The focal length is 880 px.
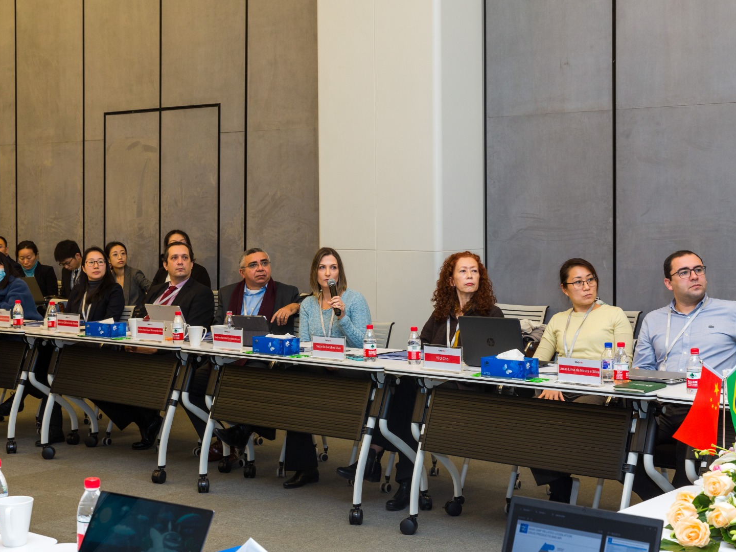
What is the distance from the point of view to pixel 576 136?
631 centimetres

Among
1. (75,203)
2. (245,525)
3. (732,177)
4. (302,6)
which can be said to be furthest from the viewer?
(75,203)

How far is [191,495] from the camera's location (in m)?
4.51

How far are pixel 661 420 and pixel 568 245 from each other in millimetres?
2792

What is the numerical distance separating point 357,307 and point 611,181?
2331 mm

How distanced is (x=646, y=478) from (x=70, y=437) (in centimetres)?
372

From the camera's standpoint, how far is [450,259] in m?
4.74

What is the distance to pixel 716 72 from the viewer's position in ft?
19.0

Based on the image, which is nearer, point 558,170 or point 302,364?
point 302,364

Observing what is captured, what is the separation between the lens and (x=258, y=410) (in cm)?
451

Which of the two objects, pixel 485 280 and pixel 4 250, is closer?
pixel 485 280

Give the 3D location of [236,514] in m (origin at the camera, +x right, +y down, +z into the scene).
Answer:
(-0.63, 1.14, 4.19)

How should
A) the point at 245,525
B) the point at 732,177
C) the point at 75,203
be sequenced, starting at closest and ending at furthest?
the point at 245,525 → the point at 732,177 → the point at 75,203

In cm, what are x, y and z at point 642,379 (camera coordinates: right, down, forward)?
(114, 43, 367)

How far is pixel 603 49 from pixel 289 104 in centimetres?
267

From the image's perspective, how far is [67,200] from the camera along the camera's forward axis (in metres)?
8.87

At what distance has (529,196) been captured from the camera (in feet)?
21.3

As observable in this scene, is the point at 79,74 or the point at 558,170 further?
the point at 79,74

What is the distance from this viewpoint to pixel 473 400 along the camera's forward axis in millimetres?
3935

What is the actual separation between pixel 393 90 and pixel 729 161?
2.33m

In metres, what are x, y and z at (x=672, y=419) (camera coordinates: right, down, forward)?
(1.27, 0.59, 3.66)

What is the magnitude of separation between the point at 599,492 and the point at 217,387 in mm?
2030

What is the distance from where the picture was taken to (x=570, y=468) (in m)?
3.59
